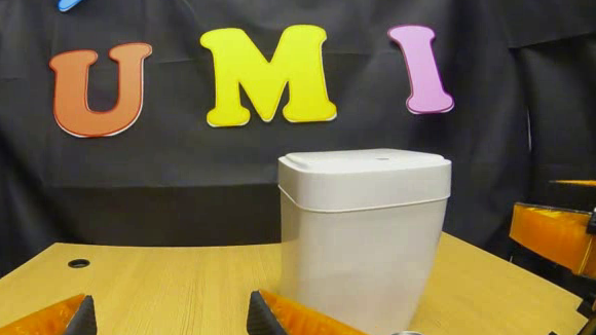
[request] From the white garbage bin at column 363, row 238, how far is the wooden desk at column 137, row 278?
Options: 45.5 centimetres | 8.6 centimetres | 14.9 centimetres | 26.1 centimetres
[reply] 45.5 centimetres
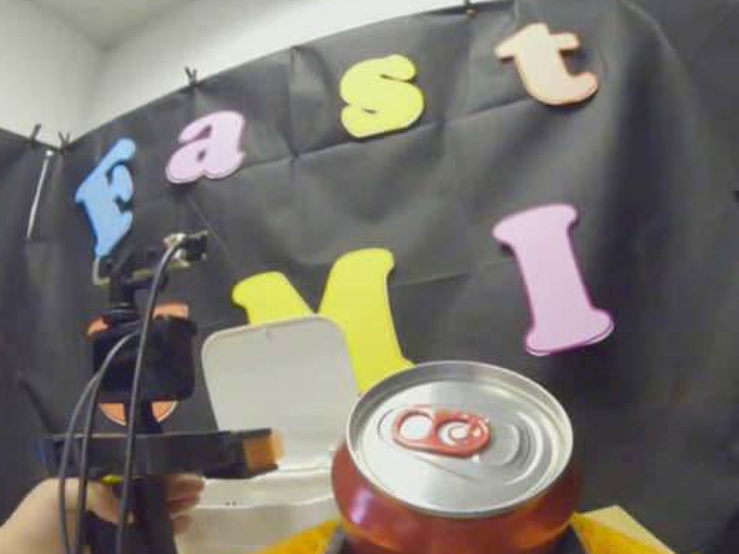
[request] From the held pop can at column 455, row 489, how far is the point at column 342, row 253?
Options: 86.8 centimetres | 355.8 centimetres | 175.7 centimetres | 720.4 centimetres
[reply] 86.8 centimetres
